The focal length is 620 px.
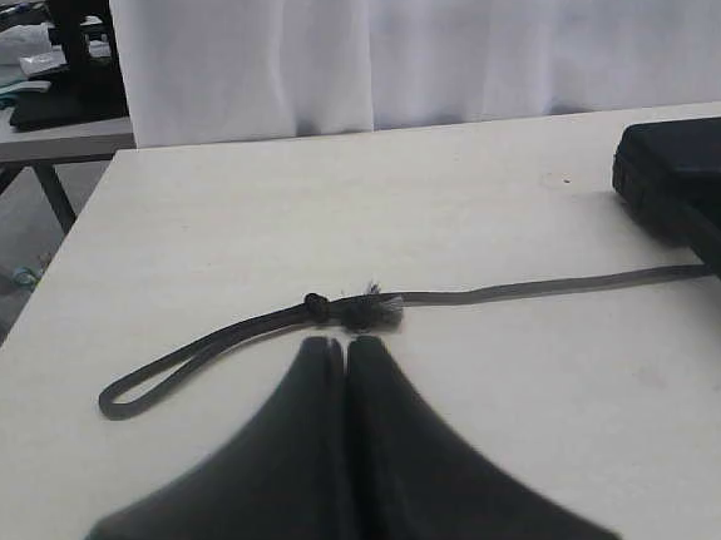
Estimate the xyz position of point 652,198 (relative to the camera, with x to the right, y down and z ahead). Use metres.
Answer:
(0.209, -0.051, 0.448)

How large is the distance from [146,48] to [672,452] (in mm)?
546

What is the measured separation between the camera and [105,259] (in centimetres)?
47.4

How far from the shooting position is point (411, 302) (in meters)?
0.417

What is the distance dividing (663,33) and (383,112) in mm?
296

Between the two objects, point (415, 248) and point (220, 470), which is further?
point (415, 248)

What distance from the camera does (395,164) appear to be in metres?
0.591

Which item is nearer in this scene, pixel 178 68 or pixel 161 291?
pixel 161 291

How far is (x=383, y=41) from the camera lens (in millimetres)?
613

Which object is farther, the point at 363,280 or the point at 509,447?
the point at 363,280

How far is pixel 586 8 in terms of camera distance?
2.015ft

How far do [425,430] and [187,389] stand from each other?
0.302 metres

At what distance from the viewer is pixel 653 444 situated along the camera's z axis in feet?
1.043

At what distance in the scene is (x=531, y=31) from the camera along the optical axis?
620 millimetres

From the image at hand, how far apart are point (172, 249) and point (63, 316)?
3.74 inches

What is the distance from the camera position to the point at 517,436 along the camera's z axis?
12.79 inches

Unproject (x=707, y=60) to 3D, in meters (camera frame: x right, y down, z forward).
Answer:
(0.366, -0.221, 0.657)
